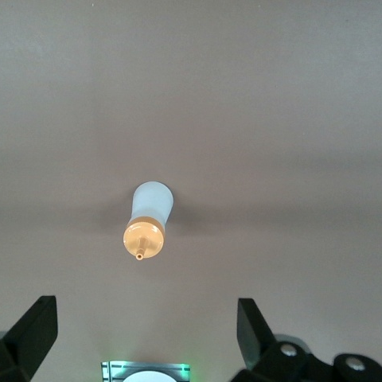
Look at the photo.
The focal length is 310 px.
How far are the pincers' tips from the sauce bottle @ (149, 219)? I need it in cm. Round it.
That's about 25 centimeters.
